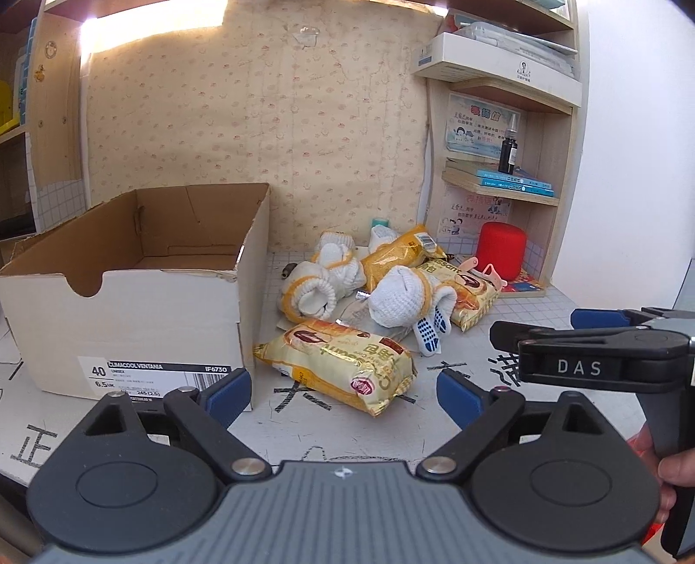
- So is the spot at pixel (419, 278) further from the camera than 0.59 m, would you say? (Y/N)
- N
- Need to know the nearer one: the spot at pixel (108, 300) or the spot at pixel (175, 182).
- The spot at pixel (108, 300)
- Give me the range from the camera to the spot at pixel (237, 120).
- 0.415 m
